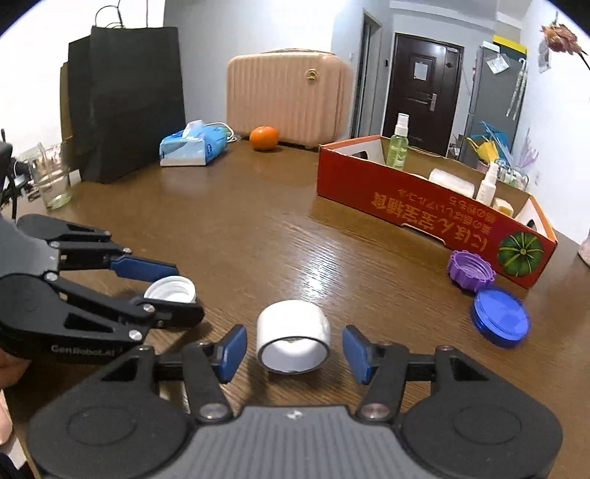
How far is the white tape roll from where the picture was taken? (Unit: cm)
12.3 cm.
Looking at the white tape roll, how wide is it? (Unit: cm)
3.6 cm.
